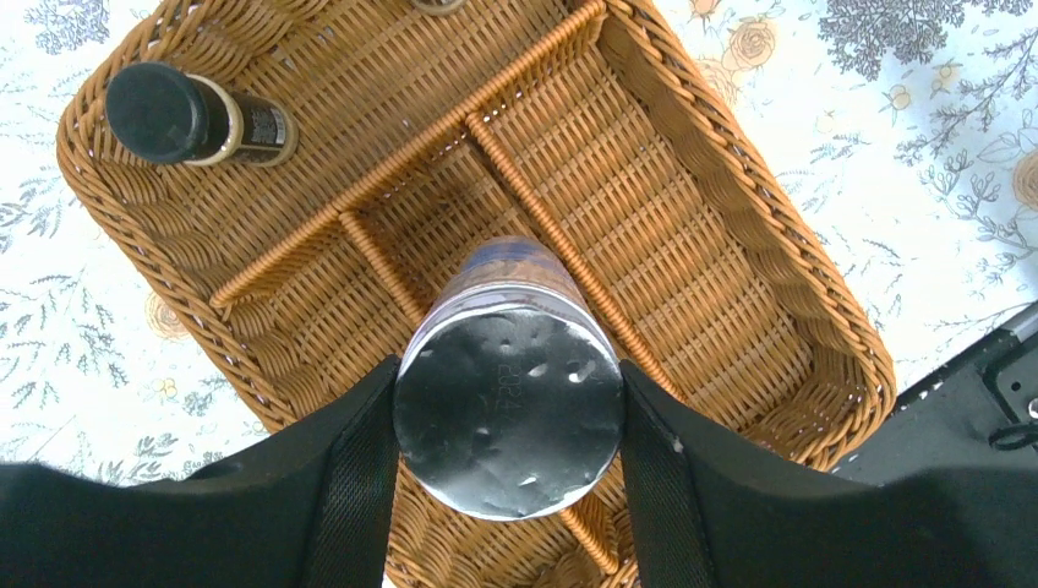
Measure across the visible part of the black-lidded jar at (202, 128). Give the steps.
Real span ≈ 9.9 cm
Opposite edges: (106, 95), (287, 157)
Apparent span = √((287 - 106)² + (157 - 95)²) = 191 px
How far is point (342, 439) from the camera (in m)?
0.087
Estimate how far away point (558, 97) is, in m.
0.317
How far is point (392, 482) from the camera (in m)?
0.115
